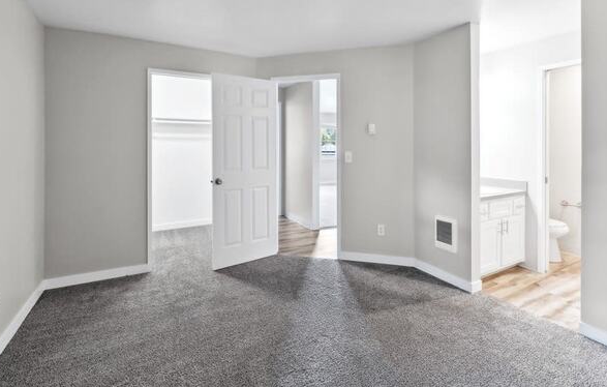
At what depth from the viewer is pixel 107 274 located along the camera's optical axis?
362cm

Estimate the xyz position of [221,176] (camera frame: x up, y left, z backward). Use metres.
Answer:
(0.18, 0.84, -3.88)

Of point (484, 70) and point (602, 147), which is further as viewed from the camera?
point (484, 70)

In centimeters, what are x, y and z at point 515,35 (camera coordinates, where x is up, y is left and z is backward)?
(150, -201, -355)

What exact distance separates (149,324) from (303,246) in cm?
242

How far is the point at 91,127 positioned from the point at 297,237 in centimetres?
292

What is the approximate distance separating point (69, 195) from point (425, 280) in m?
3.37

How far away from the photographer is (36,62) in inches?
120

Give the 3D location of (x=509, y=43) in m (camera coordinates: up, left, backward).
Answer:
(1.53, -2.11, -3.83)

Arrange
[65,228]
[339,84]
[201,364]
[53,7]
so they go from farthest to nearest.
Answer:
[339,84] > [65,228] > [53,7] > [201,364]

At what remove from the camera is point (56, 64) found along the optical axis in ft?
10.9

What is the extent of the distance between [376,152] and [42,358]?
3.26 m

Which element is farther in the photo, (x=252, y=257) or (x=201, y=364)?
(x=252, y=257)

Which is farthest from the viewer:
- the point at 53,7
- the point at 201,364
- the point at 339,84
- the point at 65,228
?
the point at 339,84

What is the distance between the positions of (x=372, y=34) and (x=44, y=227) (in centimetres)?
345

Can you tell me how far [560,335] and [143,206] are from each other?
3646 mm

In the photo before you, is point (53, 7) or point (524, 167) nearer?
point (53, 7)

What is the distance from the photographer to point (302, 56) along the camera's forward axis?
4.20 m

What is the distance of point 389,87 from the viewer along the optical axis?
3.94 meters

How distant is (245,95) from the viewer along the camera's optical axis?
4.02m

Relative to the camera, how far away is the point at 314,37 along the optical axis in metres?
3.62

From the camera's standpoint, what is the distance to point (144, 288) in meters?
3.40

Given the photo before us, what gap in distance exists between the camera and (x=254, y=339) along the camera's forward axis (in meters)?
2.46
